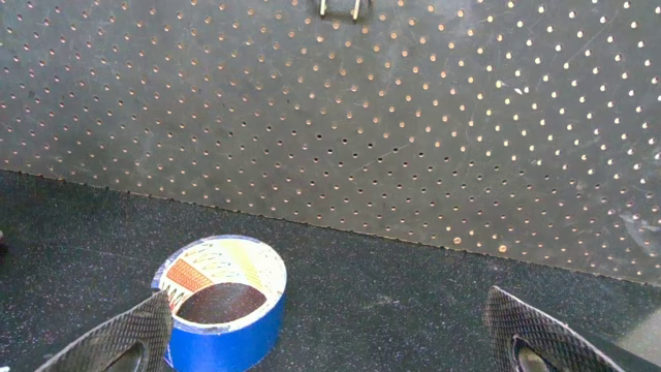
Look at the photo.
Operator: If the robot kept only the left half of the image, would the blue tape at 217,347 still be visible?
1) no 2) yes
Robot: 2) yes
Operator: Would the tape roll at 225,259 mostly fit inside a crop of the image's left half?
1) yes 2) no
Robot: 1) yes
Operator: Taking leftward in the camera view as positive, is the sideways position of the tape roll at 225,259 minus that of the gripper positive or negative?
1) positive 2) negative
Robot: 1) positive
